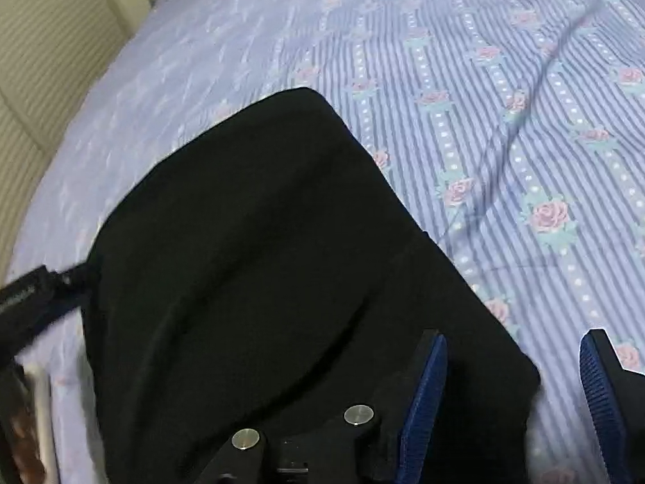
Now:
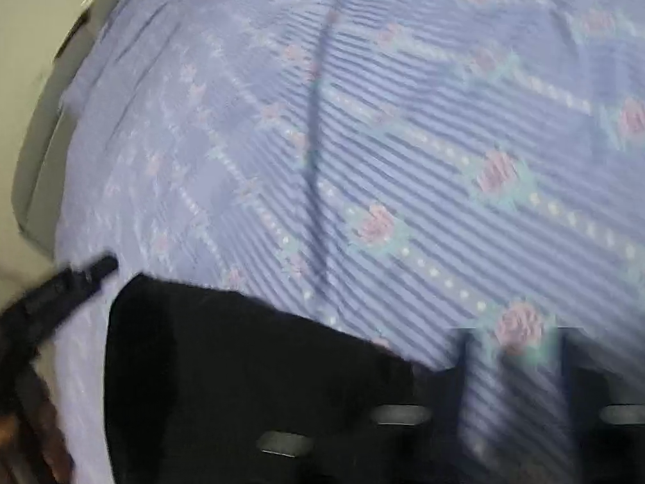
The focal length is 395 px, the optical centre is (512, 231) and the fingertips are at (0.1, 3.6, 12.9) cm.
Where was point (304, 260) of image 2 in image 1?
[471, 198]
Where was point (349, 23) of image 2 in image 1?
[595, 35]
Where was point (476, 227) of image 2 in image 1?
[627, 270]
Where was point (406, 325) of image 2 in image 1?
[532, 305]
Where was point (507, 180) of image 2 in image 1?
out of view
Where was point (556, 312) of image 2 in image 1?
out of view
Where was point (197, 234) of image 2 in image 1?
[354, 95]
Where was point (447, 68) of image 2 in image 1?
out of view
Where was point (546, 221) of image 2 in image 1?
out of view
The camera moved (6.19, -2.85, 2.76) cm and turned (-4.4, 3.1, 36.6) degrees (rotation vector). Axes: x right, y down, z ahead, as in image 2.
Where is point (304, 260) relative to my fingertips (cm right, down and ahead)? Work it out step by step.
In image 1: (471, 198)
Lens distortion: too large to triangulate
Depth by eye ~ 19.3 cm
Right of the camera ~ -11.3 cm
Down from the camera ~ 1.6 cm
From the fingertips = (right, down, depth) - fingertips = (-11.3, 1.6, 19.3) - (0.1, 3.6, 12.9) = (-11.4, -2.0, 6.4) cm
Between the fingers? no
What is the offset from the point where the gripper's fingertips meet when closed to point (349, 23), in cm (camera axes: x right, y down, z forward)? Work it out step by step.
In image 1: (595, 35)
Lens distortion: too large to triangulate
Depth by eye ~ 25.2 cm
Right of the camera ~ -12.4 cm
Down from the camera ~ -15.9 cm
From the fingertips = (right, down, depth) - fingertips = (-12.4, -15.9, 25.2) - (0.1, 3.6, 12.9) = (-12.5, -19.5, 12.3) cm
Between the fingers? no
